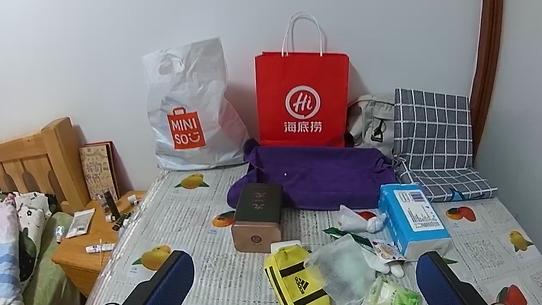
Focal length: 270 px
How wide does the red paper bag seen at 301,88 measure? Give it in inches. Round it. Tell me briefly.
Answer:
Something like 9 in.
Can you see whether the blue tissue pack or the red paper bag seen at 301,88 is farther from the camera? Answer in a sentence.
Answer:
That's the red paper bag.
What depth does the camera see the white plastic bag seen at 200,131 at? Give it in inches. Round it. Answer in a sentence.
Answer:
I'd say 22 in.
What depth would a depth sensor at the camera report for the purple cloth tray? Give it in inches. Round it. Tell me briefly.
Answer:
Depth: 25 in.
